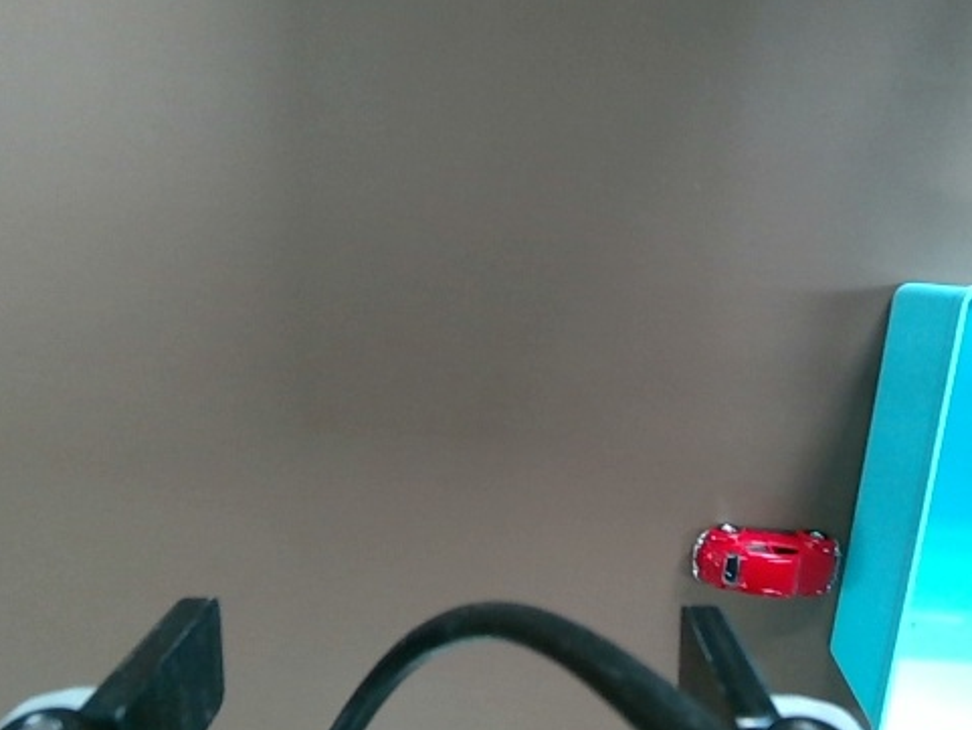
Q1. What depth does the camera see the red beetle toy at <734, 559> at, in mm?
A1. about 519 millimeters

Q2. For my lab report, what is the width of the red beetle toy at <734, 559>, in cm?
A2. about 4.1 centimeters

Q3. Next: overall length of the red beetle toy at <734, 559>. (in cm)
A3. about 9.6 centimeters

